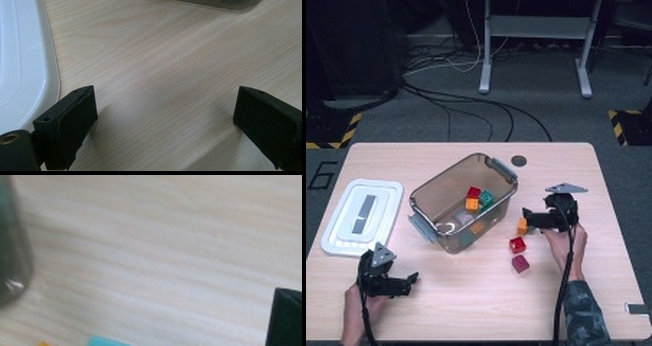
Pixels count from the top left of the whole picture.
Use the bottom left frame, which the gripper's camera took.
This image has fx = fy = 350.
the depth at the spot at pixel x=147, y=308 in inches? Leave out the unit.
7.6
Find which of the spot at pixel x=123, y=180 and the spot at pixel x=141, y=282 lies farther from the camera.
spot at pixel x=123, y=180
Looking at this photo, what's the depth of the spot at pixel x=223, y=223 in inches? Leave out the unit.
9.1
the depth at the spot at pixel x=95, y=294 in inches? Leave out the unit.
7.7
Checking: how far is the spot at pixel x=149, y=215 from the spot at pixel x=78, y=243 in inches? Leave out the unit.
2.0
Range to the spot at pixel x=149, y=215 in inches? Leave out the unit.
9.2
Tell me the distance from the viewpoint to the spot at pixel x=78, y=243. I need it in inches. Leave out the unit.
8.6
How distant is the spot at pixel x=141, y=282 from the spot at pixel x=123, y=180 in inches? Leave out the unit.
3.5
